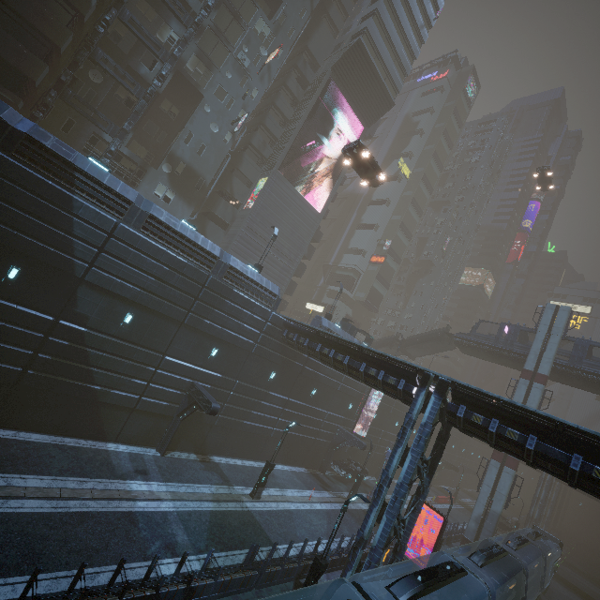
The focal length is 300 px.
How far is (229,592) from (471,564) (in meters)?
12.3

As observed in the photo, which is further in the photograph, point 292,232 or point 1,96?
point 292,232

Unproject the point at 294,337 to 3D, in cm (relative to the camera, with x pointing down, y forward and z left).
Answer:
(295, 2331, 40)

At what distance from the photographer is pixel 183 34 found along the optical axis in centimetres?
2761

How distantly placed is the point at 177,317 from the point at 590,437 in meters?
21.2

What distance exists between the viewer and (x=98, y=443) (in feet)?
58.0

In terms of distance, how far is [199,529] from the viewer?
49.1 feet

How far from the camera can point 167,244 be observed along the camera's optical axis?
18.6m

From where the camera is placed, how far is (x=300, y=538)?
720 inches

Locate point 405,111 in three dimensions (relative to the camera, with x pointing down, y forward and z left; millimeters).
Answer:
(-44590, 70812, -24895)

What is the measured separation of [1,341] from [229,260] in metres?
12.8

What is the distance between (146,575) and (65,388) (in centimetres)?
1045

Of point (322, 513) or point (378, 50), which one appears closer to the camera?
point (322, 513)

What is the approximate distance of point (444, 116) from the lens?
65562mm

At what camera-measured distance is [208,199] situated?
109 feet

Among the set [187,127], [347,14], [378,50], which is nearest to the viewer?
[187,127]

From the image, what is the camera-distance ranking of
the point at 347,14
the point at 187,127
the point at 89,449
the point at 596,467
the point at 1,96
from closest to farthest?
the point at 596,467
the point at 89,449
the point at 1,96
the point at 187,127
the point at 347,14

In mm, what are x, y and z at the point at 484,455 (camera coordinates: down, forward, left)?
(35848, 69312, -42562)

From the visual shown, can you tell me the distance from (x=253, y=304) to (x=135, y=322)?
26.2ft

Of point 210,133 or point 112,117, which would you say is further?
point 210,133

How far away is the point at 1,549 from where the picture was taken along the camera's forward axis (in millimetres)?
9781

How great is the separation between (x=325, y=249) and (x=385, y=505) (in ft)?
185

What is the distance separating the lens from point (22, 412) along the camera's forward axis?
1548 cm
